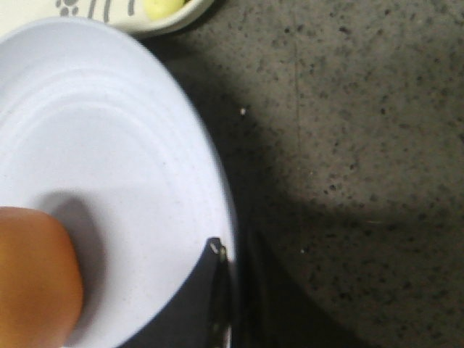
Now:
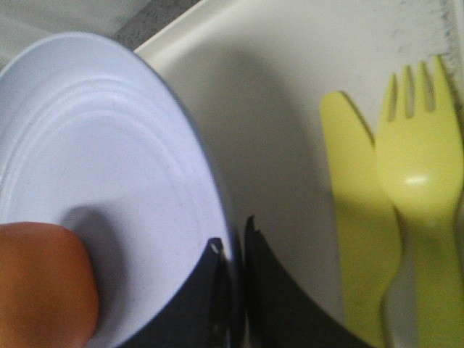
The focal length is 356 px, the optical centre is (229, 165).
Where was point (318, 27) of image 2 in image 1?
out of view
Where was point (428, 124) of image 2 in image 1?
out of view
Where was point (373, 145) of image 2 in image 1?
out of view
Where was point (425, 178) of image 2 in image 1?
out of view
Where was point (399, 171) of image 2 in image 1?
out of view
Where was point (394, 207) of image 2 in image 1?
out of view
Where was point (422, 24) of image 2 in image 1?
out of view
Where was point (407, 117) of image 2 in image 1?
out of view
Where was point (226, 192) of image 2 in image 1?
moved
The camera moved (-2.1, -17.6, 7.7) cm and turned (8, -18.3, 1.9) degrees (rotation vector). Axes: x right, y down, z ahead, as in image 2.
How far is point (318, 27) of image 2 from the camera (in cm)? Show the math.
In image 1: out of view, so can't triangulate
Depth by eye ≈ 16.0 cm
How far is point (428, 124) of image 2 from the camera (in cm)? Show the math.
In image 1: out of view, so can't triangulate
Depth by eye ≈ 11.3 cm
